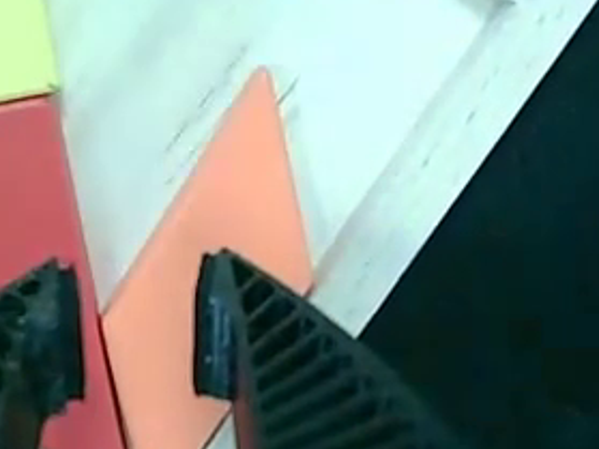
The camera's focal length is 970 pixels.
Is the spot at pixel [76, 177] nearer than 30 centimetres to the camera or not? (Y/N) Y.
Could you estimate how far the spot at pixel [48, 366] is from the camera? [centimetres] 12.0 centimetres.
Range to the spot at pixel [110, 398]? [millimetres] 166 millimetres.
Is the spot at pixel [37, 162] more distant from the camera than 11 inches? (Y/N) N.
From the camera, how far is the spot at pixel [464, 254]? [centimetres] 17.7 centimetres.
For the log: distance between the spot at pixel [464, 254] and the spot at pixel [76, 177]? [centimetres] 6.9 centimetres.
